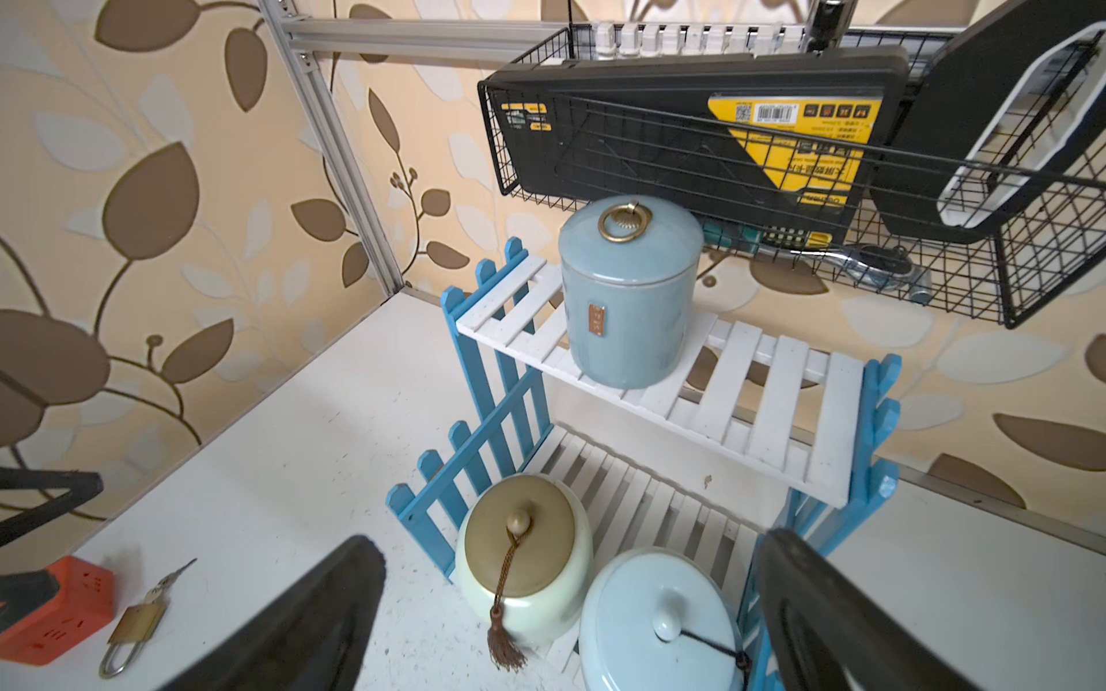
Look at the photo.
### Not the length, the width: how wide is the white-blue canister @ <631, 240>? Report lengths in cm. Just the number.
7.2

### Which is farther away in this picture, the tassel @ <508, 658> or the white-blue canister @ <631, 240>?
tassel

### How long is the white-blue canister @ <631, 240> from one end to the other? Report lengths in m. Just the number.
0.107

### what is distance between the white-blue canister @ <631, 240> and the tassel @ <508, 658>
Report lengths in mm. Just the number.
341

